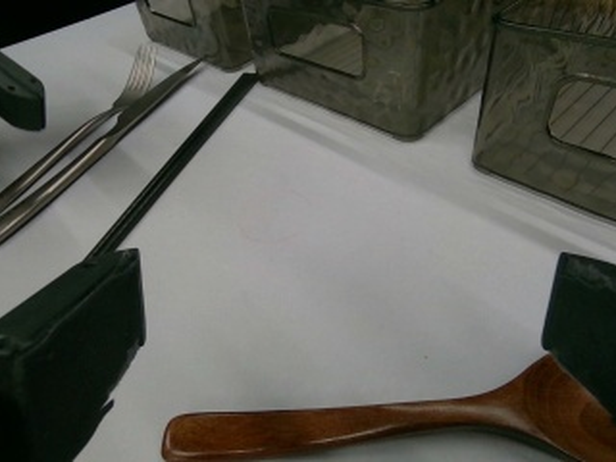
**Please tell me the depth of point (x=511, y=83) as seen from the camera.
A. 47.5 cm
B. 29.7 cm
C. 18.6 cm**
C.

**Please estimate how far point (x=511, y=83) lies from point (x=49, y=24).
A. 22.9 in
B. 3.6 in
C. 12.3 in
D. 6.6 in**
A.

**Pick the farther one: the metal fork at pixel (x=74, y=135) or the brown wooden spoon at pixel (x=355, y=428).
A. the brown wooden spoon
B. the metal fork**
B.

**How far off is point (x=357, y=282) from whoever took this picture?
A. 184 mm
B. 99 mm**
A.

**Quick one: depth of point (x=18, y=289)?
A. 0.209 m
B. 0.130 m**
A.

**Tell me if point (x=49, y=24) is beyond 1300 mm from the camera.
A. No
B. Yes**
A.

